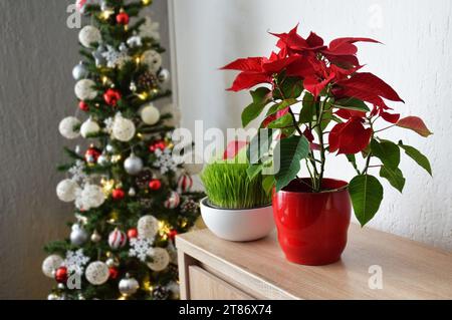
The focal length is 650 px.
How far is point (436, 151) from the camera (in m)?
1.289
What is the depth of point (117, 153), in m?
1.889
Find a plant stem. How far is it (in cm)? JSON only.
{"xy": [321, 144], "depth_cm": 113.0}
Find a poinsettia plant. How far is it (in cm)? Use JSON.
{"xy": [326, 116], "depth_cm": 117.0}
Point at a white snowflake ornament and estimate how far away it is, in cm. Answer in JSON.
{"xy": [116, 57], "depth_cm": 184.4}
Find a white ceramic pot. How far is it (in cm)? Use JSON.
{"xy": [238, 222], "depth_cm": 127.2}
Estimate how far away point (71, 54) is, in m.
2.158
